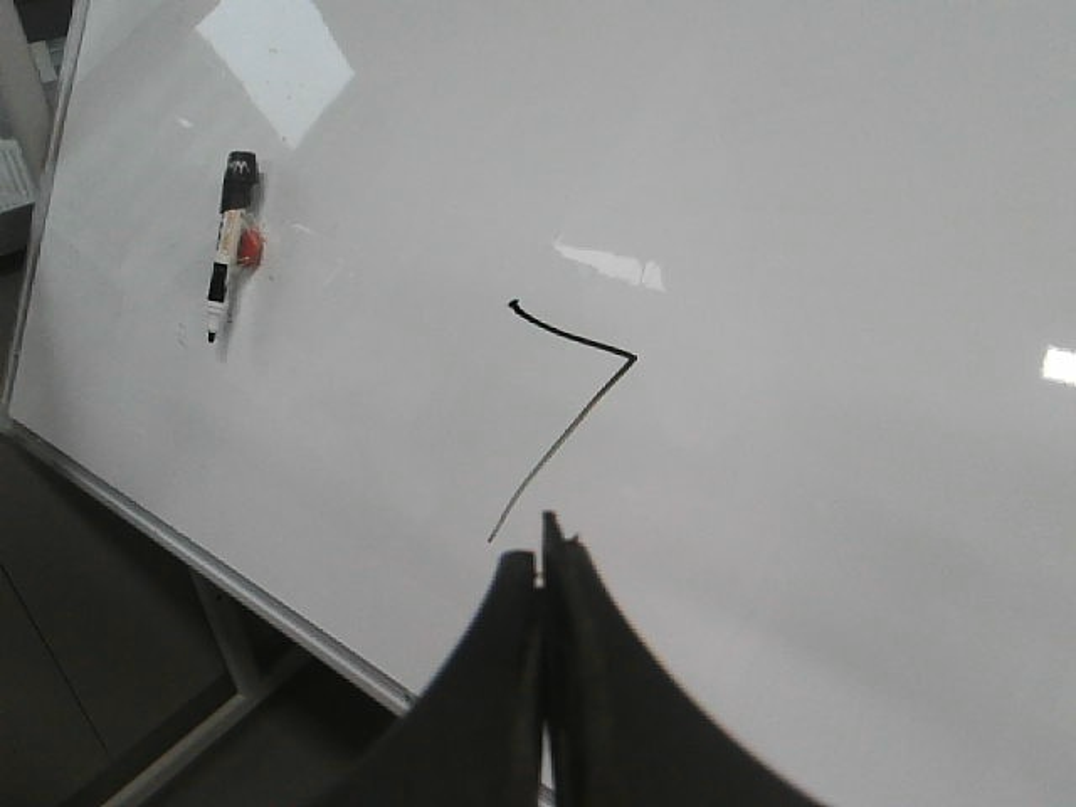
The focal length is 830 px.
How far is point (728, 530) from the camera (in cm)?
40.8
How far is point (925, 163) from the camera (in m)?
0.36
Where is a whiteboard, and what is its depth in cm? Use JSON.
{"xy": [804, 205], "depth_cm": 39.5}
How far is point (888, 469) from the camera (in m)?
0.37
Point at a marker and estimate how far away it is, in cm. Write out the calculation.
Pixel: (241, 175)
Edges: (208, 324), (246, 152)
Apparent size = √((246 - 208)² + (324 - 152)²) = 176 px
Physical size ≈ 13.1 cm
Distance from the camera = focal length · physical size / apparent size = 830 · 13.1 / 176 = 61.8 cm
